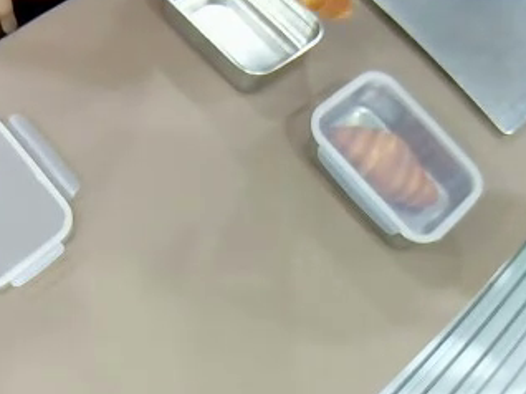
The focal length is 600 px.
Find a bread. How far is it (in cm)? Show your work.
Position in the image: (386, 161)
Opposite edges: (353, 126), (427, 206)
Apparent size = √((427 - 353)² + (206 - 126)²) = 109 px
True size ≈ 12.8 cm
Depth = focal length · true size / apparent size = 600 · 12.8 / 109 = 70.5 cm
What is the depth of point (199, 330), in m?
0.604
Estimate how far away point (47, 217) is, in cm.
60.4
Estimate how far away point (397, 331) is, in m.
0.635
